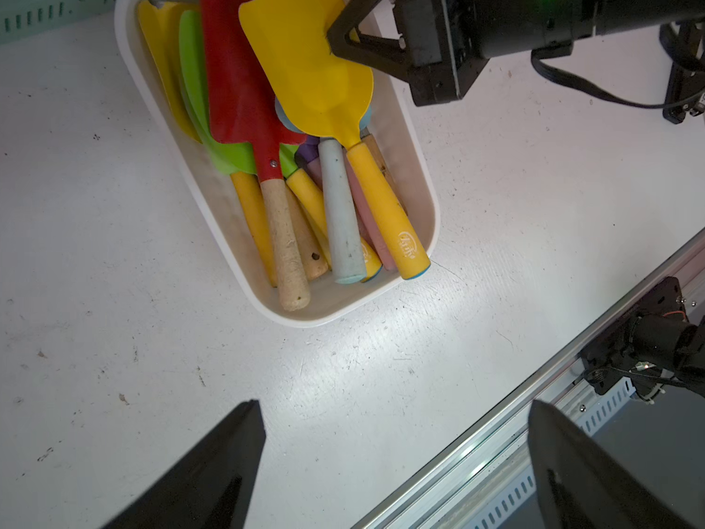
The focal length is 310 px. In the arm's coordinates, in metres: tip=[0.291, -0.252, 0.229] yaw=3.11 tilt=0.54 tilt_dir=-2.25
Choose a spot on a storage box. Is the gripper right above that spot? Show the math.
Storage box: pixel (396, 140)
Going straight down, the gripper lands at: (322, 300)
Offset right in the picture ≈ 0.065 m
Offset up in the picture ≈ 0.126 m
Picture right, in the arm's axes = (cos(yaw), sin(yaw)) = (cos(3.11), sin(3.11)) = (-1.000, 0.032)
Picture up, in the arm's axes = (-sin(yaw), cos(yaw)) = (-0.032, -1.000)
Move = offset right × picture right + offset up × picture up = 0.065 × (-1.000, 0.032) + 0.126 × (-0.032, -1.000) = (-0.069, -0.124) m
Target = tip + move = (0.291, -0.252) + (-0.069, -0.124) = (0.222, -0.376) m
Distance to move = √((-0.069)² + (-0.124)²) = 0.142 m
Lined up (within 0.02 m)? 0.142 ≥ 0.02, so no
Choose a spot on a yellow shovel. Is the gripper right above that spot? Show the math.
Yellow shovel: pixel (321, 85)
Going straight down, the gripper lands at: (322, 300)
Offset right in the picture ≈ -0.003 m
Offset up in the picture ≈ 0.147 m
Picture right, in the arm's axes = (cos(yaw), sin(yaw)) = (cos(3.11), sin(3.11)) = (-1.000, 0.032)
Picture up, in the arm's axes = (-sin(yaw), cos(yaw)) = (-0.032, -1.000)
Move = offset right × picture right + offset up × picture up = -0.003 × (-1.000, 0.032) + 0.147 × (-0.032, -1.000) = (-0.002, -0.147) m
Target = tip + move = (0.291, -0.252) + (-0.002, -0.147) = (0.289, -0.399) m
Distance to move = √((-0.002)² + (-0.147)²) = 0.147 m
Lined up (within 0.02 m)? 0.147 ≥ 0.02, so no
